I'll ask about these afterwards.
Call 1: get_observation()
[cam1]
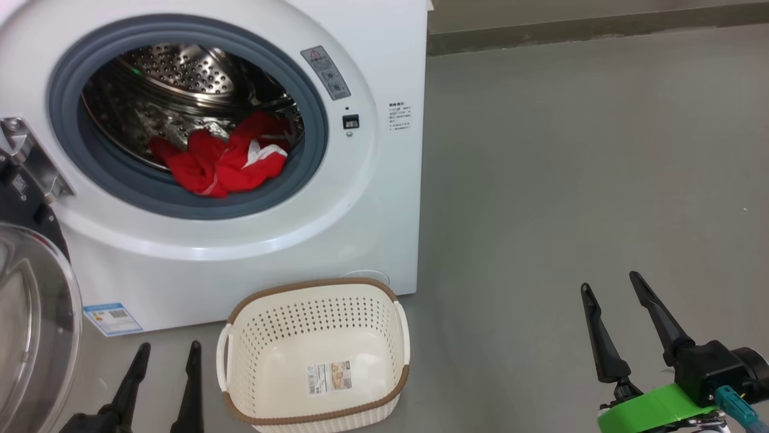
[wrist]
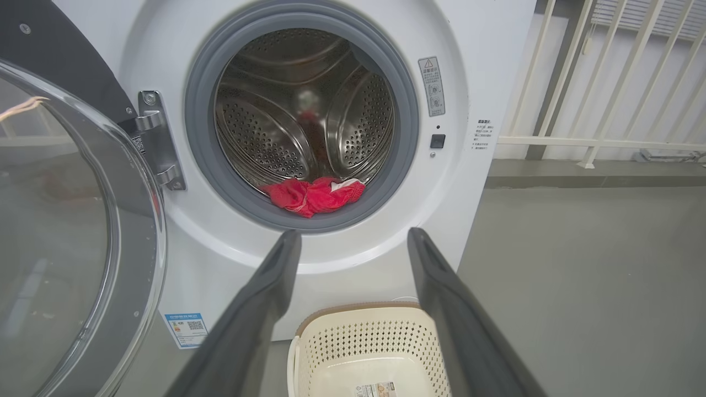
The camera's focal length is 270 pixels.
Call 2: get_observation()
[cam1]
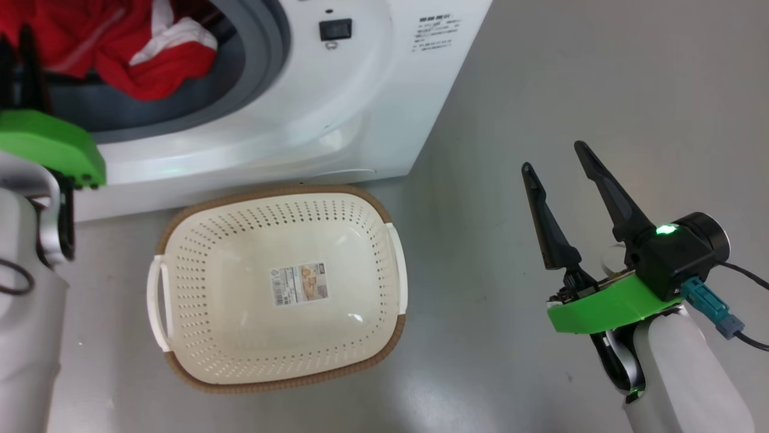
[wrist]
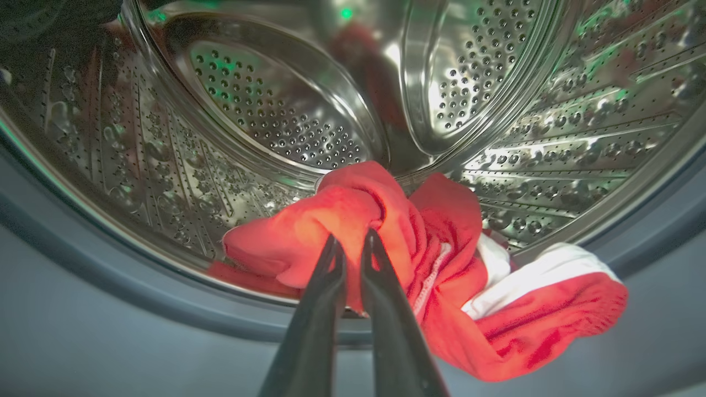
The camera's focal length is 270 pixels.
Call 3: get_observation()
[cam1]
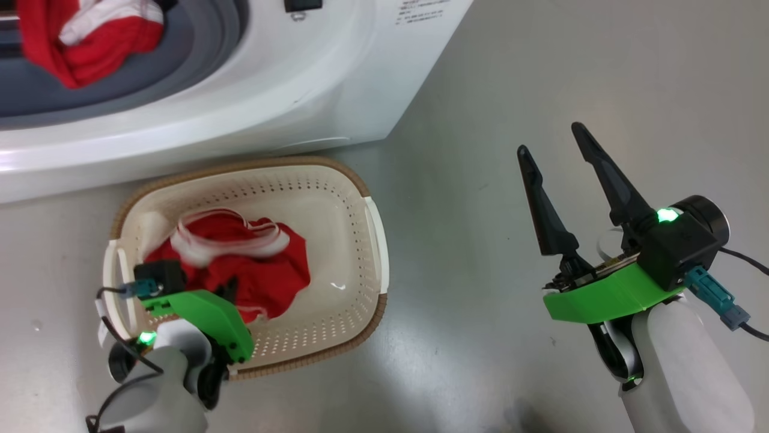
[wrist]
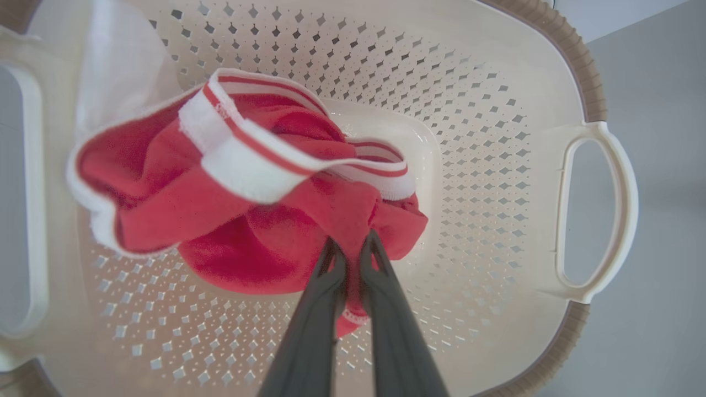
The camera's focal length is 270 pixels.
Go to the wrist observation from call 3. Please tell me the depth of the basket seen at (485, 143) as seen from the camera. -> Close to 7.9 inches.
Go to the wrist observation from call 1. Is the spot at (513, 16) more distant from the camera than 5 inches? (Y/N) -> Y.
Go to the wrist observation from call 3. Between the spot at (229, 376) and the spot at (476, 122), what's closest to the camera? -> The spot at (229, 376) is the nearer one.
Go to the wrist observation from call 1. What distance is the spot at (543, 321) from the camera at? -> Looks like 25.8 inches.
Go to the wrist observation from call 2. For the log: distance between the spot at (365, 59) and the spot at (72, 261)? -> Approximately 12.9 inches.
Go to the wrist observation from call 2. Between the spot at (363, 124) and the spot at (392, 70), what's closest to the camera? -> Pretty sure it's the spot at (392, 70).
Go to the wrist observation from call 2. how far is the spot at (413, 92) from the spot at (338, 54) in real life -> The distance is about 4.2 inches.
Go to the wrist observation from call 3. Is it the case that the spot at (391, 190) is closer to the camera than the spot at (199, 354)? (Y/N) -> Y.
